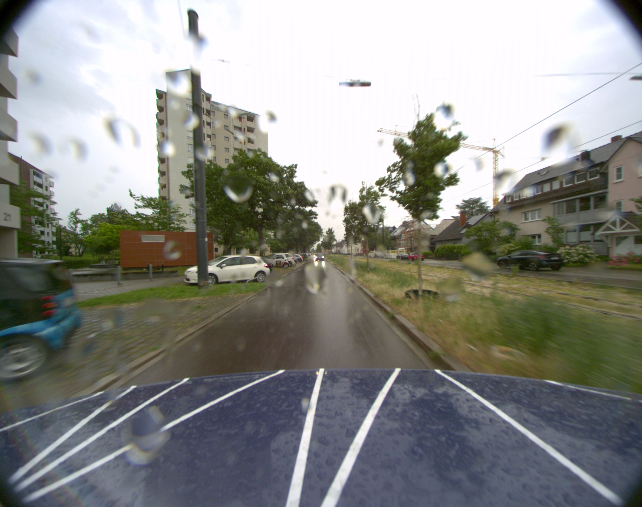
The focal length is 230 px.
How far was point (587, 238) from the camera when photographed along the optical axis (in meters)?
20.3

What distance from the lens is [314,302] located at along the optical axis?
302 inches

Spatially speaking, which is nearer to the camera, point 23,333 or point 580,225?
point 23,333

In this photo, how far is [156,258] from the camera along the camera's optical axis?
2131 cm

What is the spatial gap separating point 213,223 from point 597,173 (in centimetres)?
3530

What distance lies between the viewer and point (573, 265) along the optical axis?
58.9 feet

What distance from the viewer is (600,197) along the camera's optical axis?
2174 centimetres

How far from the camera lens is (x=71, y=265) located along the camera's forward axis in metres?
26.5

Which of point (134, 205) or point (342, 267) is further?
point (134, 205)

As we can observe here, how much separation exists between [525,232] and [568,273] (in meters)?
14.7

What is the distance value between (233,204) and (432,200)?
553 inches

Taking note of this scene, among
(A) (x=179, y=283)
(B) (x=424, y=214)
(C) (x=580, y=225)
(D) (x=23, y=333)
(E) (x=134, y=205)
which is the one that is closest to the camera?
(D) (x=23, y=333)

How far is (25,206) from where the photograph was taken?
2000 cm

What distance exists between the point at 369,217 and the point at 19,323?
1264cm

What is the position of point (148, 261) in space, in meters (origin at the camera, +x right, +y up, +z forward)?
(-16.20, -0.52, 20.98)

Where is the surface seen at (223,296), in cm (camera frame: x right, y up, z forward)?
(-381, -157, 866)

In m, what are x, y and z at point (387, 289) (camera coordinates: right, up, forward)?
(2.40, -1.23, 8.24)

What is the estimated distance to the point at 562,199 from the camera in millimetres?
22611

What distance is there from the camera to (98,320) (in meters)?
5.78

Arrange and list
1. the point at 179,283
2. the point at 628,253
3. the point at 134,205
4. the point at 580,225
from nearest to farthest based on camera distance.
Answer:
the point at 179,283, the point at 628,253, the point at 580,225, the point at 134,205

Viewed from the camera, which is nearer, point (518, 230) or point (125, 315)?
point (125, 315)

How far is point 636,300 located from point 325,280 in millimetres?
11672

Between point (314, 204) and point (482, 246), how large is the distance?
25.9 meters
